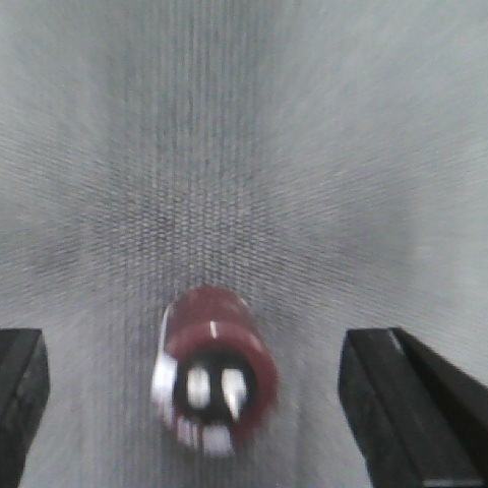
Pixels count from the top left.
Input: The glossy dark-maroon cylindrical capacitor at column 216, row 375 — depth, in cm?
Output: Around 12.1 centimetres.
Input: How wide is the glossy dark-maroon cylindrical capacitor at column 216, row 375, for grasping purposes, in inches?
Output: Around 1.2 inches.
